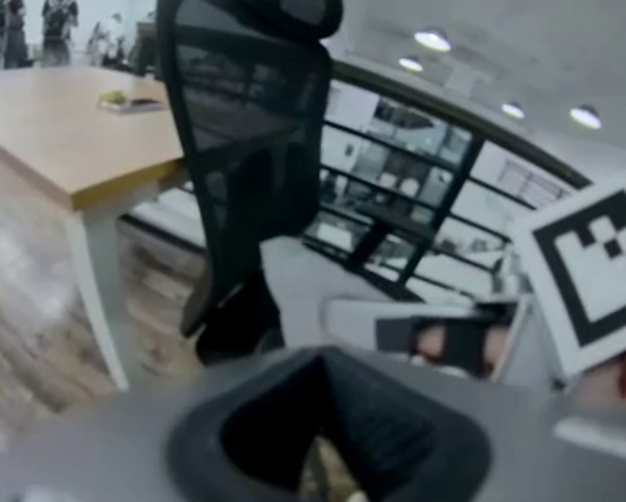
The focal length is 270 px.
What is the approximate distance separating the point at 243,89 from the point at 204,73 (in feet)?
0.28

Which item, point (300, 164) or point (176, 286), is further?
point (176, 286)

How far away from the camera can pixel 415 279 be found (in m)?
1.28

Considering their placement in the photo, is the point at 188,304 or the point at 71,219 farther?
the point at 188,304

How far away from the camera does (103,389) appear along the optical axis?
0.66 m

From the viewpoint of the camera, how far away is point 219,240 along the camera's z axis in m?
0.39

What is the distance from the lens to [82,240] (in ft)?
0.92

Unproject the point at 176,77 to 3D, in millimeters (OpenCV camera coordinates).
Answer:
(-162, -199, 254)

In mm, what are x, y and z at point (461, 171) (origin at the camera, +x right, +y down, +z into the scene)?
(589, -304, 939)

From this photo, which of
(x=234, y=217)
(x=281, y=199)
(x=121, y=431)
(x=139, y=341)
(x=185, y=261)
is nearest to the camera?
(x=121, y=431)

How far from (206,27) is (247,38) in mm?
89

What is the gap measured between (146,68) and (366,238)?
4.049 ft

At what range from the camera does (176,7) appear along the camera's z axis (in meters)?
0.21

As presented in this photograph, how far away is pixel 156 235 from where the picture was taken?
1.27 meters

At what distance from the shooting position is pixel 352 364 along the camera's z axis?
0.09 m

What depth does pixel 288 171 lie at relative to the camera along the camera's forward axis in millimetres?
545

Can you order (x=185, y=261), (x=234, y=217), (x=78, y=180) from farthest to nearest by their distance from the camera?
(x=185, y=261) > (x=234, y=217) > (x=78, y=180)

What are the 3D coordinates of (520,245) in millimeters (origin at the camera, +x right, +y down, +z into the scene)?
(84, 0, 92)

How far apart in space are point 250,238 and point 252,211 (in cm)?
4.9

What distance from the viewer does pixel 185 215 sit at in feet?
4.42

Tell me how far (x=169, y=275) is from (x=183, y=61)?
1055 millimetres

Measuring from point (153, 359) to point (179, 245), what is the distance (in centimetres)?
61.6

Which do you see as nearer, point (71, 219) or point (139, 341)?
point (71, 219)
